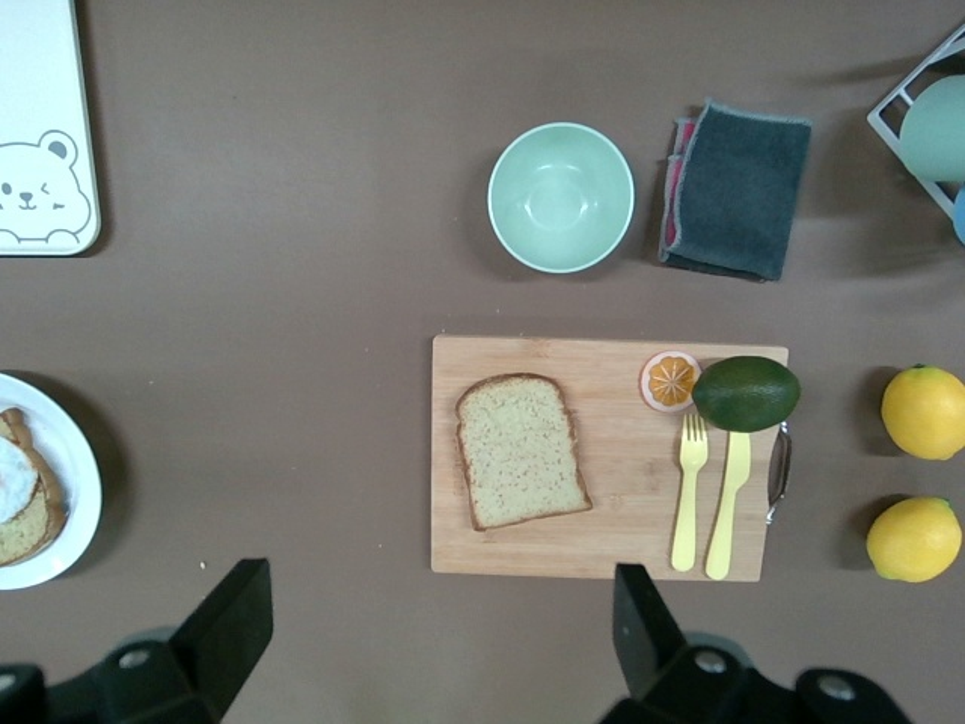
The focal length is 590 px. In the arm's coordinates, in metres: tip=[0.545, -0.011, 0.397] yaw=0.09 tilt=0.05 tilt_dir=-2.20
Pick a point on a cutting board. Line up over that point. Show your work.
Cutting board: at (628, 441)
Spot straight below the gripper: (484, 365)
Gap right in the image ~ 0.136 m
Gap up in the image ~ -0.075 m
Image right, in the arm's axes = (cos(yaw), sin(yaw)) = (cos(0.09), sin(0.09)) = (0.996, 0.090)
Image up, in the arm's axes = (-sin(yaw), cos(yaw)) = (-0.090, 0.996)
Move = gap right * image right + gap up * image up = 0.136 * (0.996, 0.090) + (-0.075) * (-0.090, 0.996) = (0.142, -0.062) m
Target = tip + move = (0.545, -0.011) + (0.142, -0.062) = (0.687, -0.073) m
Length of the move = sqrt(0.142**2 + (-0.062)**2) = 0.155 m
Lined up to begin with (within 0.02 m)? 0.155 >= 0.02, so no
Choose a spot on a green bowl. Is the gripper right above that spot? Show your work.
Green bowl: at (561, 181)
Spot straight below the gripper: (484, 365)
Gap right in the image ~ 0.069 m
Gap up in the image ~ 0.163 m
Image right, in the arm's axes = (cos(yaw), sin(yaw)) = (cos(0.09), sin(0.09)) = (0.996, 0.090)
Image up, in the arm's axes = (-sin(yaw), cos(yaw)) = (-0.090, 0.996)
Move = gap right * image right + gap up * image up = 0.069 * (0.996, 0.090) + 0.163 * (-0.090, 0.996) = (0.054, 0.169) m
Target = tip + move = (0.545, -0.011) + (0.054, 0.169) = (0.599, 0.158) m
Length of the move = sqrt(0.054**2 + 0.169**2) = 0.177 m
Lined up (within 0.02 m)? 0.177 >= 0.02, so no
